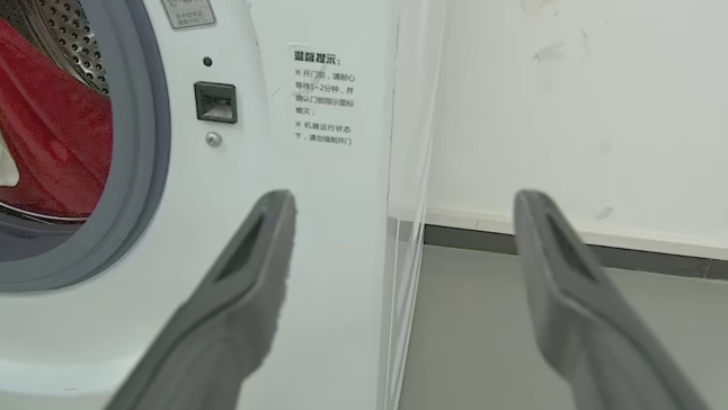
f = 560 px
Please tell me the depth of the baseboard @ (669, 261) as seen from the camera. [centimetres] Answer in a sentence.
From where the picture was taken, the baseboard @ (669, 261) is about 91.9 centimetres away.
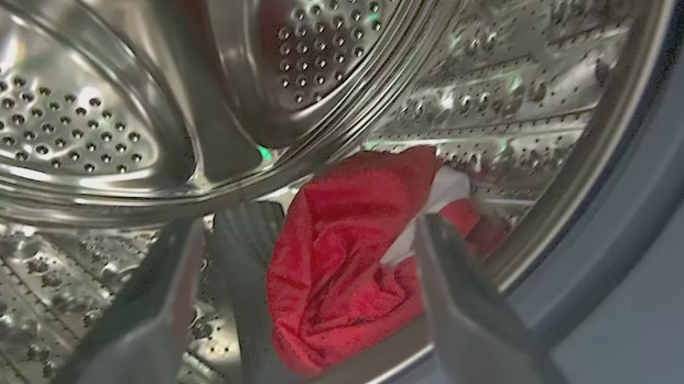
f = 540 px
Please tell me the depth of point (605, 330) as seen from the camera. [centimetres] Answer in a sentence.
From where the picture was taken, point (605, 330) is about 18.0 centimetres away.
